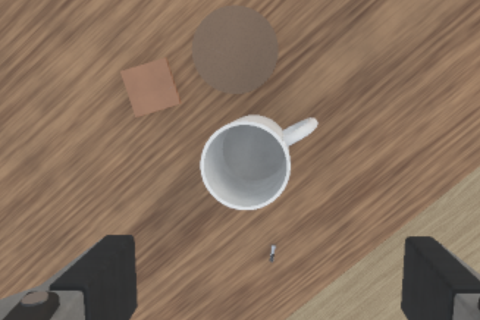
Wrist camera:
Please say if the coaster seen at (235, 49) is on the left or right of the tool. left
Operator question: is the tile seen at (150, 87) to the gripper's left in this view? yep
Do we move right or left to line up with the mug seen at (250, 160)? left
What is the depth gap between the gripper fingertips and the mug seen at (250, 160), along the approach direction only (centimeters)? 32.1 centimeters
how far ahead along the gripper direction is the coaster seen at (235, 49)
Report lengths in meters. 0.324 meters
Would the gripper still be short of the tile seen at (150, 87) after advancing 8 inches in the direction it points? yep
